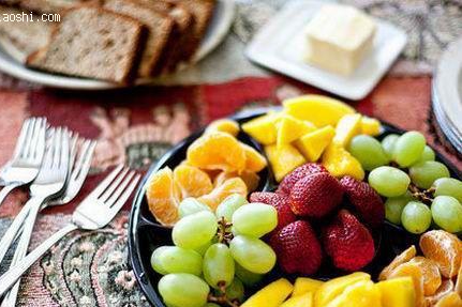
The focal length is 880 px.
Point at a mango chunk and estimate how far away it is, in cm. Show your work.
Pixel: (317, 109)
Edges: (283, 105), (354, 111)
Size in the image = sqrt((354 - 283)^2 + (111 - 105)^2) = 71 px
Physical size ≈ 5.9 cm
Depth = focal length * physical size / size in the image = 880 * 5.9 / 71 = 73.1 cm
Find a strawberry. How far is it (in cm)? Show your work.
Pixel: (347, 242)
Edges: (337, 215), (359, 269)
Size in the image = sqrt((359 - 337)^2 + (269 - 215)^2) = 58 px
Physical size ≈ 4.1 cm
Depth = focal length * physical size / size in the image = 880 * 4.1 / 58 = 62.2 cm
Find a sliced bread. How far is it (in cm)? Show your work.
Pixel: (92, 45)
Edges: (29, 56), (143, 41)
Size in the image = sqrt((143 - 29)^2 + (56 - 41)^2) = 115 px
Physical size ≈ 10.9 cm
Depth = focal length * physical size / size in the image = 880 * 10.9 / 115 = 83.4 cm
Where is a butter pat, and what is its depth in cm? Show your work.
Pixel: (339, 39)
Edges: (309, 62), (367, 15)
Size in the image = sqrt((367 - 309)^2 + (62 - 15)^2) = 75 px
Physical size ≈ 7.0 cm
Depth = focal length * physical size / size in the image = 880 * 7.0 / 75 = 82.1 cm
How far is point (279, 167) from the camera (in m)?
0.688
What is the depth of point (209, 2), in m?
0.879
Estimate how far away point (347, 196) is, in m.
0.645
